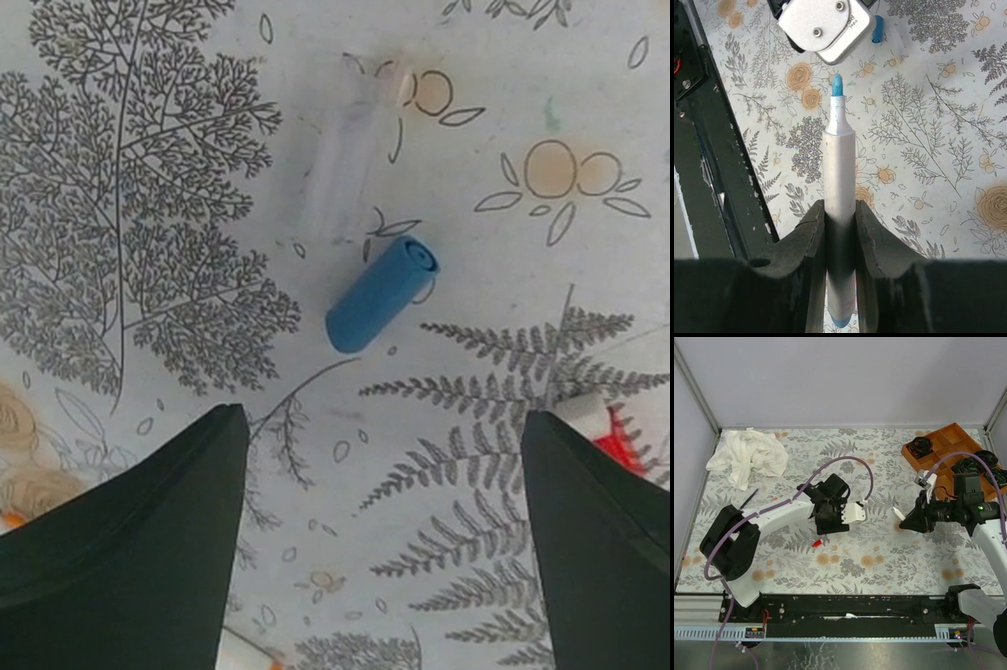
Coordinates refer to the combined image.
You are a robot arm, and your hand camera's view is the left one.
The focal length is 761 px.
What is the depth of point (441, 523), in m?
0.223
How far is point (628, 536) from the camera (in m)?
0.084
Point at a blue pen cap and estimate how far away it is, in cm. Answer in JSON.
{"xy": [381, 293], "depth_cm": 17.5}
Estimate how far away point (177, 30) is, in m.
0.157
